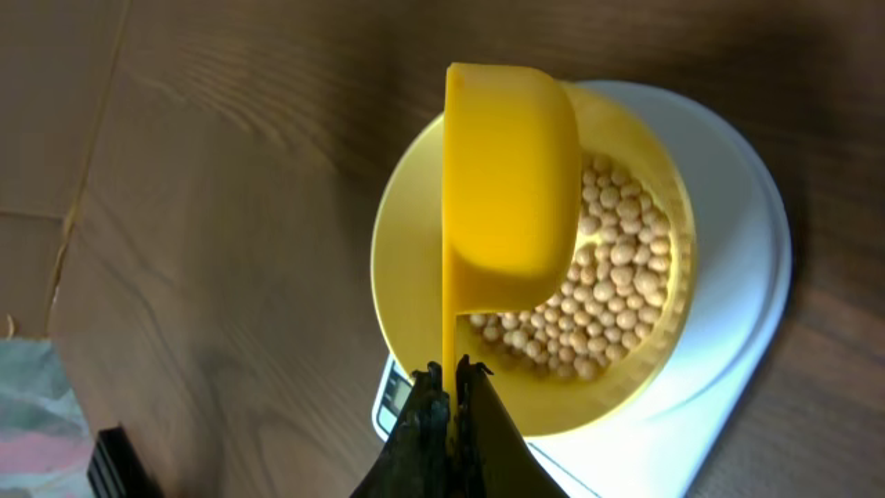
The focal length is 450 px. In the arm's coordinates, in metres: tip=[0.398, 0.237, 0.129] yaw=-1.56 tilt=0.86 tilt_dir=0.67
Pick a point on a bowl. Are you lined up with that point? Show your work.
Bowl: pixel (551, 406)
Where the gripper would land if it went straight down: (573, 384)
Gap right in the image ≈ -0.004 m
Gap up in the image ≈ -0.007 m
Image right, in the arm's axes = (cos(yaw), sin(yaw)) = (cos(-1.56), sin(-1.56)) = (0.011, -1.000)
Image up, in the arm's axes = (-sin(yaw), cos(yaw)) = (1.000, 0.011)
Move = gap right · image right + gap up · image up = -0.004 · (0.011, -1.000) + (-0.007) · (1.000, 0.011) = (-0.007, 0.004) m
New position = tip + move = (0.398, 0.237) + (-0.007, 0.004) = (0.391, 0.241) m
Distance to move = √((-0.007)² + 0.004²) = 0.008 m
Lined up (within 0.02 m)? 0.008 < 0.02, so yes
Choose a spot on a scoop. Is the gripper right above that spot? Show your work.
Scoop: pixel (512, 159)
Where the gripper would land if it went straight down: (573, 384)
Gap right in the image ≈ 0.020 m (measured in the arm's xy plane; from this camera angle, the point appears left of the landing spot)
Gap up in the image ≈ 0.052 m
Image right, in the arm's axes = (cos(yaw), sin(yaw)) = (cos(-1.56), sin(-1.56)) = (0.011, -1.000)
Image up, in the arm's axes = (-sin(yaw), cos(yaw)) = (1.000, 0.011)
Move = gap right · image right + gap up · image up = 0.020 · (0.011, -1.000) + 0.052 · (1.000, 0.011) = (0.052, -0.019) m
New position = tip + move = (0.398, 0.237) + (0.052, -0.019) = (0.450, 0.218) m
Distance to move = √(0.052² + (-0.019)²) = 0.055 m
Lined up (within 0.02 m)? 0.055 ≥ 0.02, so no
